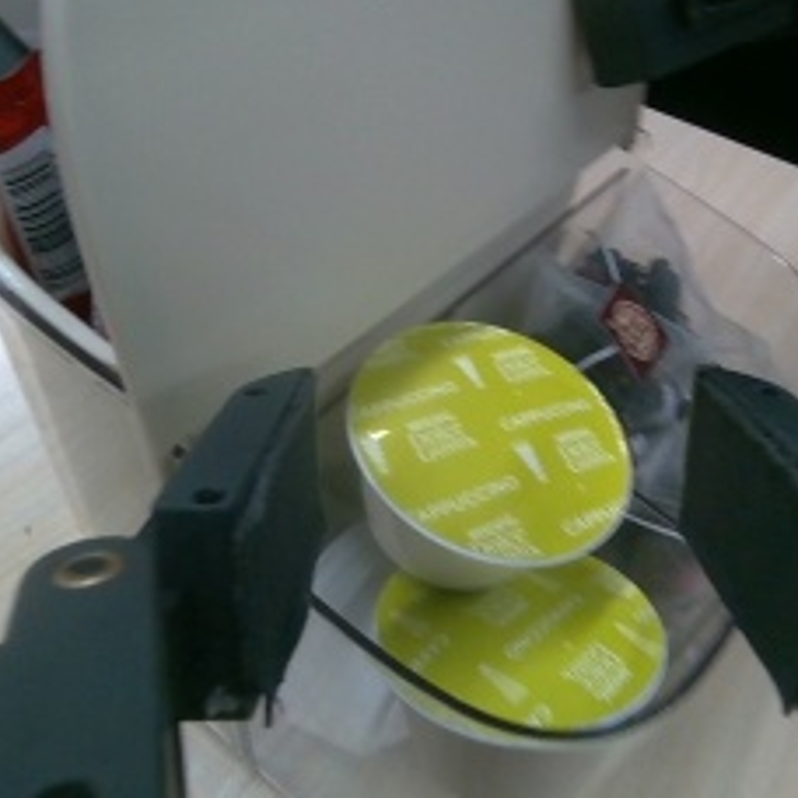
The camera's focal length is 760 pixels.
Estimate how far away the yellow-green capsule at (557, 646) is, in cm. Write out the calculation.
Physical size: about 4.8 cm
Endpoints: (396, 659), (661, 639)
Apparent size = sqrt((661 - 396)^2 + (659 - 639)^2) = 266 px
Distance = focal length * physical size / apparent size = 760 * 4.8 / 266 = 13.7 cm
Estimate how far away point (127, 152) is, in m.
0.090
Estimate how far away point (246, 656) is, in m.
0.070
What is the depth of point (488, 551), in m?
0.128
